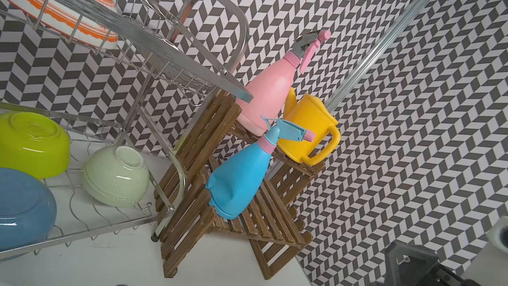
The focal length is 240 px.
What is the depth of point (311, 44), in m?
0.39
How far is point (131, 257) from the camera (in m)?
0.43
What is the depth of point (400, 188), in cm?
69.0
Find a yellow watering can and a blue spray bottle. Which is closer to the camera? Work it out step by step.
Yellow watering can: pixel (308, 114), depth: about 49.3 cm
Blue spray bottle: pixel (233, 183), depth: about 40.2 cm
Compare the depths: 40.2 < 49.3
Answer: blue spray bottle
